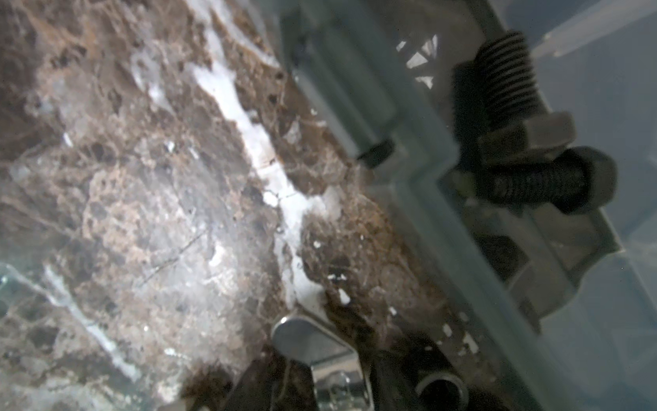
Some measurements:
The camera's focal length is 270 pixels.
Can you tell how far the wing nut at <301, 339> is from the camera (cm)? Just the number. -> 9
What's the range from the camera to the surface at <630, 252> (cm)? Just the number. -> 10
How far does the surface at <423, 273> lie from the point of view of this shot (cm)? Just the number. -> 10
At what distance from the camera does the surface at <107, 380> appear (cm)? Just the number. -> 9
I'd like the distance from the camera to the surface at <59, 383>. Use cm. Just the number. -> 9
